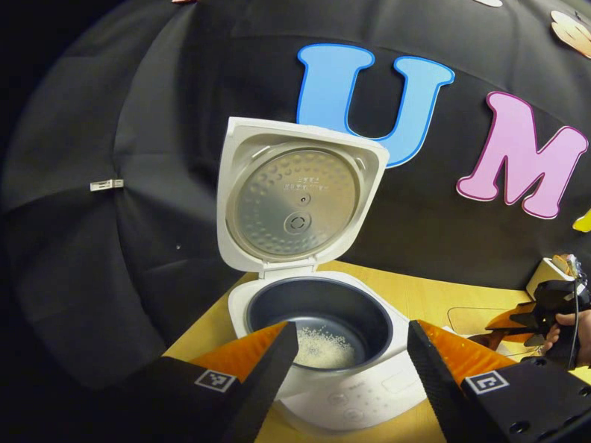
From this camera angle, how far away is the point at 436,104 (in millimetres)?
369

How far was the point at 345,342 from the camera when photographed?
1.174 feet

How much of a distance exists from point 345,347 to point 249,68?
681 millimetres

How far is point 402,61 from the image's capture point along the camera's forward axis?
34.4cm

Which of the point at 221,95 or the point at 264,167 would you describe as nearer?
the point at 264,167

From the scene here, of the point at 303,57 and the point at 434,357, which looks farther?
the point at 303,57

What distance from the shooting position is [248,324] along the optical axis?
0.865 feet

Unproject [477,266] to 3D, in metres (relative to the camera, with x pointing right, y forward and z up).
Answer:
(0.525, 0.545, -0.158)

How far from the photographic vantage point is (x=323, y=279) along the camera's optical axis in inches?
14.93

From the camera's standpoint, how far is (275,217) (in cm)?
32.7

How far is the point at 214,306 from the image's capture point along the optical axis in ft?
1.516

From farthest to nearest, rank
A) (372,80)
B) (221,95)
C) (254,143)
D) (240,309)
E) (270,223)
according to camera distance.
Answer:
1. (221,95)
2. (372,80)
3. (270,223)
4. (240,309)
5. (254,143)

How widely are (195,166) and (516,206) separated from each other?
2.856 feet

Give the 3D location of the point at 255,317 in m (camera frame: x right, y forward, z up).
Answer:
(-0.059, 0.296, -0.143)

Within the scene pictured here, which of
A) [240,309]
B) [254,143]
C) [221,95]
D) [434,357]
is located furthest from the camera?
[221,95]

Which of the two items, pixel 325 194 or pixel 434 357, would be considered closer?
pixel 434 357

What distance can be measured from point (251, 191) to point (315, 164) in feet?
0.293

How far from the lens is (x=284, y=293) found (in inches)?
14.34

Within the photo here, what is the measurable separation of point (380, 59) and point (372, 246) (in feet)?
1.729

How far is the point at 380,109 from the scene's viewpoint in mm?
417

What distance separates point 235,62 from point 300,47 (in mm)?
166

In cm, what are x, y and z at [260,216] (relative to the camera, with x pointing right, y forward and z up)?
(-4.7, 31.6, 0.7)

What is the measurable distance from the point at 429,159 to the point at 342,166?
25.7 centimetres
